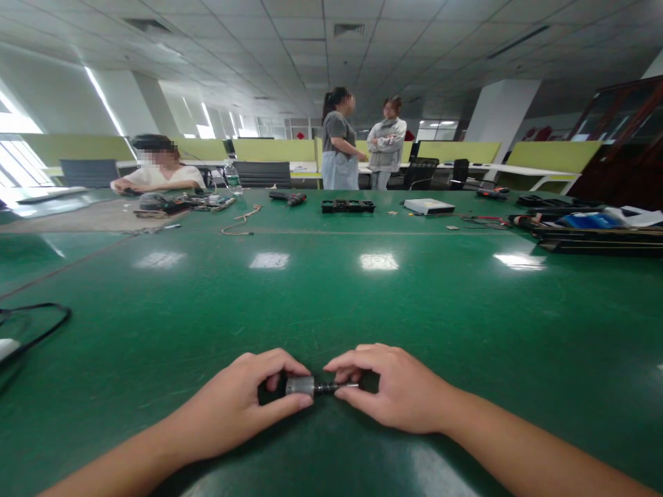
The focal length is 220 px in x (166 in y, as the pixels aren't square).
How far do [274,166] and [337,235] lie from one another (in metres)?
1.58

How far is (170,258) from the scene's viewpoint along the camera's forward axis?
1.884ft

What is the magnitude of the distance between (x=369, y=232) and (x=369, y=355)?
22.10 inches

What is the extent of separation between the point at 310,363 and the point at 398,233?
22.75 inches

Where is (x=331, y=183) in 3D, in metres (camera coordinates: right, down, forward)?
(-0.001, -0.847, 2.114)

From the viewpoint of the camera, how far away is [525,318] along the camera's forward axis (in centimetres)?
36.8

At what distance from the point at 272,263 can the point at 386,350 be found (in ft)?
1.24

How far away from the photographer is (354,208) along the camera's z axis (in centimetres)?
95.2

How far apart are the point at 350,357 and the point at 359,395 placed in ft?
0.16

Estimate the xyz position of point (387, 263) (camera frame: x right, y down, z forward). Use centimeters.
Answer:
(14.2, 4.9, 54.5)

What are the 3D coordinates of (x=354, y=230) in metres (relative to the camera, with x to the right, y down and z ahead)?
(0.083, -0.085, 0.758)

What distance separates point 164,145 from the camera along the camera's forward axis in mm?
1354

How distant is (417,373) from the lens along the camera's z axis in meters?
0.22

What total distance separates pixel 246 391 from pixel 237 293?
0.26 meters

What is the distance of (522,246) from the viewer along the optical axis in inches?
26.01

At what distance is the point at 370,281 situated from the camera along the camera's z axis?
18.61 inches

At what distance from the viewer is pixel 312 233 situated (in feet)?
2.38

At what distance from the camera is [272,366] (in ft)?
0.81
